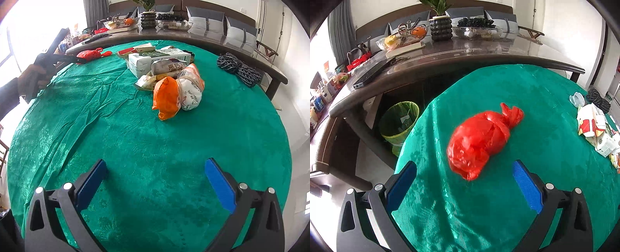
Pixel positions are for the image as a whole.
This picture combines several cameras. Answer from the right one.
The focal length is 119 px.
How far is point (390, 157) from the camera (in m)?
0.50
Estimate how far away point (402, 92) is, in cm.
54.7
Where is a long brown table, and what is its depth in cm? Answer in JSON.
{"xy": [465, 56], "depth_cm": 25.7}
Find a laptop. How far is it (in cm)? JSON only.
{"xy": [372, 72], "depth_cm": 23.1}
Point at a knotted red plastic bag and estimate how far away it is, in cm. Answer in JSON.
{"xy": [480, 139], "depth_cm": 10.6}
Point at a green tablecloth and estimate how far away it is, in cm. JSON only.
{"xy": [533, 101], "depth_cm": 19.1}
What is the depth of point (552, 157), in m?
0.12
